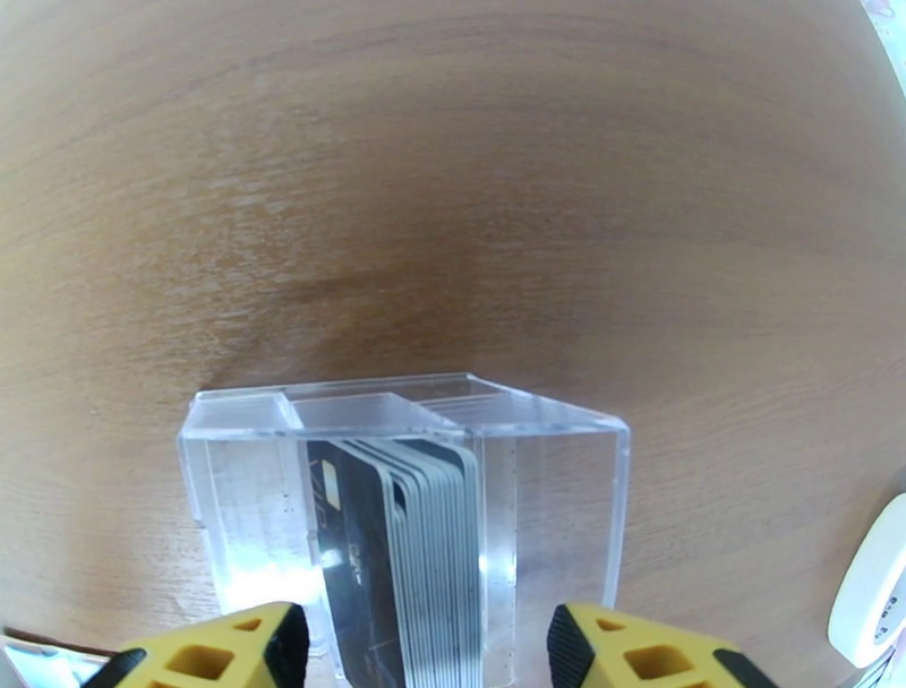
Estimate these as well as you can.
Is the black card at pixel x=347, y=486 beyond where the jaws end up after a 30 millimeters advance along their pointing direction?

No

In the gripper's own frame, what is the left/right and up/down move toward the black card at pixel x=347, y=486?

22 millimeters to the left, then 22 millimeters up

